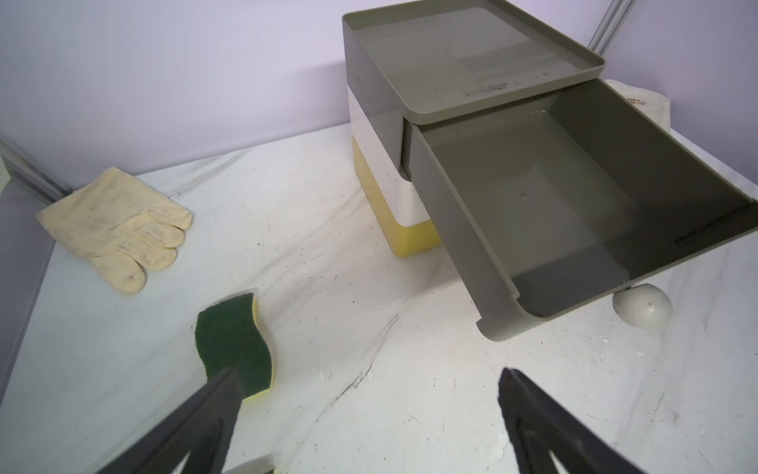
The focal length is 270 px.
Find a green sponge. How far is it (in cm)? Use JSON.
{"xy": [230, 343], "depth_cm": 30.6}
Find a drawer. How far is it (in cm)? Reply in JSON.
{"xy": [569, 201], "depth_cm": 24.9}
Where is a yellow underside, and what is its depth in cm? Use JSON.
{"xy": [414, 239], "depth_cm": 35.1}
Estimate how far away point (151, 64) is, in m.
0.41
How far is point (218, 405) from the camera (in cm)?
8.2
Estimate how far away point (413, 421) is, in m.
0.28
